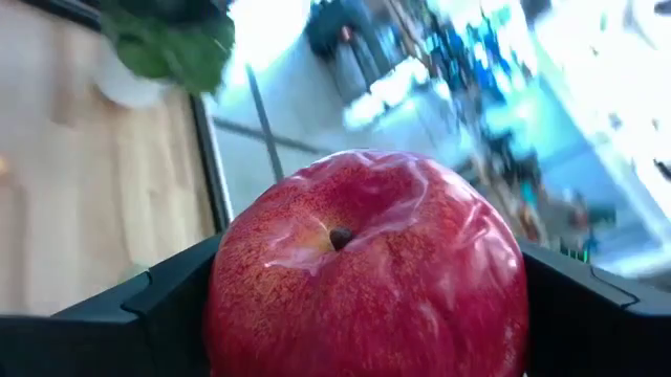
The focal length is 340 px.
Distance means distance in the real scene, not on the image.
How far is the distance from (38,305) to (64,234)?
8.0cm

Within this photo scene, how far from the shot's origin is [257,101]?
231.4 centimetres

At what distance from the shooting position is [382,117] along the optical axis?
3954 mm

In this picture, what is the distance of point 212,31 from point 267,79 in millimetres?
2239

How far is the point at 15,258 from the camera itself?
0.344m

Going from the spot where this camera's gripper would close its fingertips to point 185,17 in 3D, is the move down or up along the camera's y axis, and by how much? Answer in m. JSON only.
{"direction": "up", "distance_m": 0.218}

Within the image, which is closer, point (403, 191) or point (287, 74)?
point (403, 191)

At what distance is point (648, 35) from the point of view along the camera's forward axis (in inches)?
118.02

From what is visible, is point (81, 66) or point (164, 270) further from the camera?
point (81, 66)

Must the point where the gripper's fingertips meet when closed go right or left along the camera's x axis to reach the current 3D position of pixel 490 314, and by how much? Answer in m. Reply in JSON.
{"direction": "right", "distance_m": 0.020}

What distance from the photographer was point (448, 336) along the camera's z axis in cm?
6.2

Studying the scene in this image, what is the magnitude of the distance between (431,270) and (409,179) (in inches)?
0.99

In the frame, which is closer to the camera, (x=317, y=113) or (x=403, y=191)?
(x=403, y=191)

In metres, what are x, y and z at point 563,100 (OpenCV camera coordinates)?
(2.262, -0.849, 3.337)

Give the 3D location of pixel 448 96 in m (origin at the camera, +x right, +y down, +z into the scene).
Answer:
(1.268, -0.992, 3.790)

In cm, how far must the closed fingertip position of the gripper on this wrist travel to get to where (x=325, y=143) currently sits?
264.7

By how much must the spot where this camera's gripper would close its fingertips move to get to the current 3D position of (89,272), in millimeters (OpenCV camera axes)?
(-289, 80, 276)

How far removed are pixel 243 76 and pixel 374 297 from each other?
8.097ft

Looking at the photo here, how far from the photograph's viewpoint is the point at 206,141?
0.602 meters

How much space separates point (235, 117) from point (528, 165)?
9.229ft

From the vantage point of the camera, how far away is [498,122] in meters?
3.553

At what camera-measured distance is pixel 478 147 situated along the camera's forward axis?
363.8cm

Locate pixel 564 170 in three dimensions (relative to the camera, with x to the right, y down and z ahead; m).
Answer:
(2.163, -0.149, 3.180)

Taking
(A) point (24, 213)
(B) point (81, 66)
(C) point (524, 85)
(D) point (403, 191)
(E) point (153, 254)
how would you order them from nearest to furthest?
1. (D) point (403, 191)
2. (A) point (24, 213)
3. (E) point (153, 254)
4. (B) point (81, 66)
5. (C) point (524, 85)

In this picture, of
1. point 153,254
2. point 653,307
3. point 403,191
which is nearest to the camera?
point 653,307

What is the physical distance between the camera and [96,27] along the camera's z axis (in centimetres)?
54.8

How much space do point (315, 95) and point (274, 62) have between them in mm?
463
